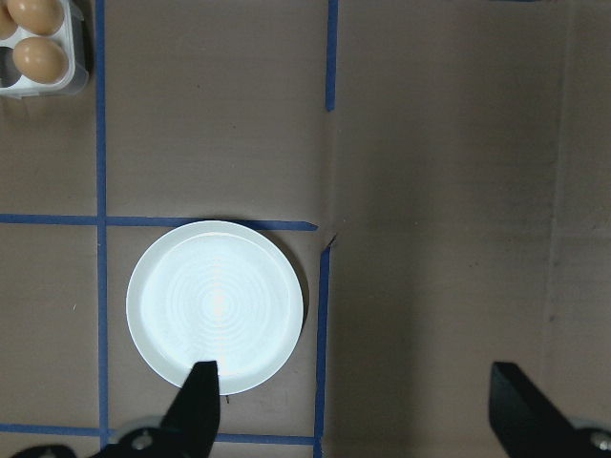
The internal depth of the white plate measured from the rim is 1.1 cm.
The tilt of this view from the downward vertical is 5 deg.
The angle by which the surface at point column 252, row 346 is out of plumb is 88 deg.
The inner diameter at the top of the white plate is 16.9 cm.
